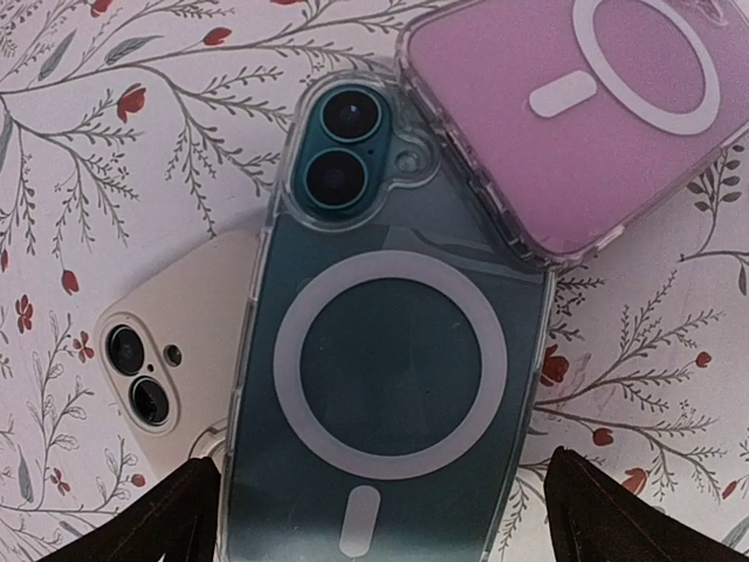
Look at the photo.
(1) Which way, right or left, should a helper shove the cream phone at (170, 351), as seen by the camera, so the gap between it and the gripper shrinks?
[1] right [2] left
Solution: [1] right
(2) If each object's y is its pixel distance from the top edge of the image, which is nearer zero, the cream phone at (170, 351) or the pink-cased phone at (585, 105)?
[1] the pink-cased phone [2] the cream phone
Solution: [1] the pink-cased phone
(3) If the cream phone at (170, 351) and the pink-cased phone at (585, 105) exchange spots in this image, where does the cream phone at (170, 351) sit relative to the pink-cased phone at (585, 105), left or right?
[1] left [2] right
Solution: [2] right
